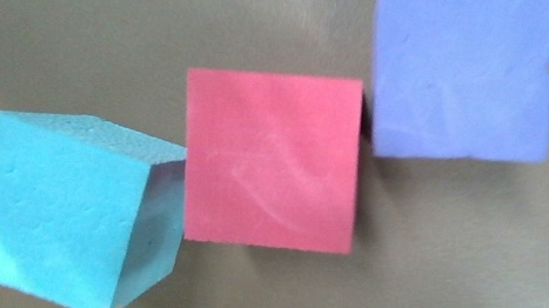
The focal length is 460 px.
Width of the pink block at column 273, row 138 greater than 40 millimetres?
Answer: Yes
